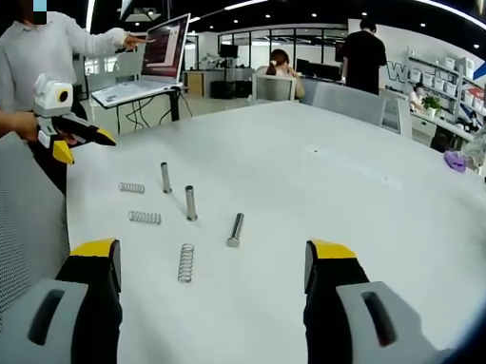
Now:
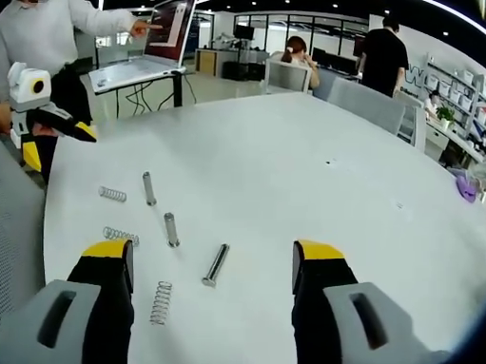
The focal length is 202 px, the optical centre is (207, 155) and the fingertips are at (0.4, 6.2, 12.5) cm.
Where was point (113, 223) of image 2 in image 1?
[136, 208]
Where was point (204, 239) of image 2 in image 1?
[221, 212]
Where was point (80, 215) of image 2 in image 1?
[103, 206]
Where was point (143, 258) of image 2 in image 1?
[164, 231]
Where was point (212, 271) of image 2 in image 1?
[230, 233]
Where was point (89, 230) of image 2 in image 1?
[114, 216]
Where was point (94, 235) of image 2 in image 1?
[119, 219]
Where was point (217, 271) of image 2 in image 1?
[236, 234]
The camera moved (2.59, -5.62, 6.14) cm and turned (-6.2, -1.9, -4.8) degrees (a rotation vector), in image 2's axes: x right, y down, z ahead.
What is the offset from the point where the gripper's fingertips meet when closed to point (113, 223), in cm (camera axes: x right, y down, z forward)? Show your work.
Match in image 1: (136, 208)
Lens distortion: too large to triangulate
Estimated depth ≈ 26.8 cm
Right of the camera ≈ -14.1 cm
Down from the camera ≈ 10.4 cm
Offset = (right, down, depth) − fingertips = (-14.1, 10.4, 26.8) − (0.4, 6.2, 12.5) = (-14.5, 4.2, 14.3) cm
Between the fingers? no
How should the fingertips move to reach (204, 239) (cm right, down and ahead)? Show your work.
Match in image 1: (221, 212)
Lens distortion: too large to triangulate
Estimated depth ≈ 25.7 cm
Right of the camera ≈ -0.3 cm
Down from the camera ≈ 11.5 cm
Offset = (right, down, depth) − fingertips = (-0.3, 11.5, 25.7) − (0.4, 6.2, 12.5) = (-0.7, 5.3, 13.2) cm
Between the fingers? no
